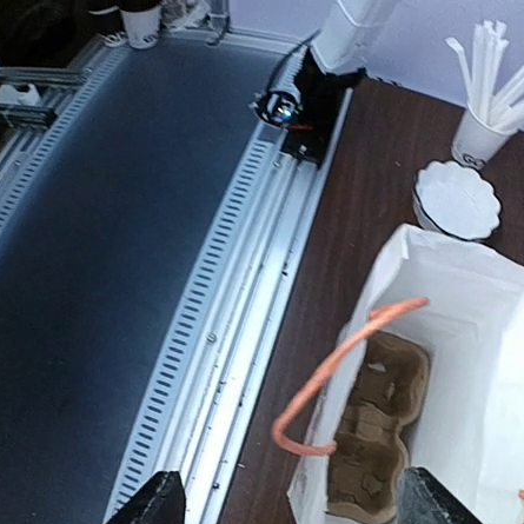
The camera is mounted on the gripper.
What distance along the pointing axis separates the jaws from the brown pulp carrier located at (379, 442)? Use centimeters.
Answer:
23.3
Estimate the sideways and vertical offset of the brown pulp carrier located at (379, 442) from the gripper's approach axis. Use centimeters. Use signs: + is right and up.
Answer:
(9.9, -23.2)
